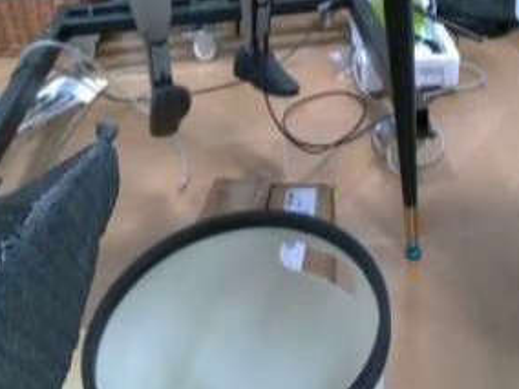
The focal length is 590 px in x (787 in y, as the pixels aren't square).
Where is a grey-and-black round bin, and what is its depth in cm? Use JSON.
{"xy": [240, 384], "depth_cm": 57.9}
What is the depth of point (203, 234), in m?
0.540
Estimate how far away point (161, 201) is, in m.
1.380
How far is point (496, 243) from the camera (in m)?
1.211
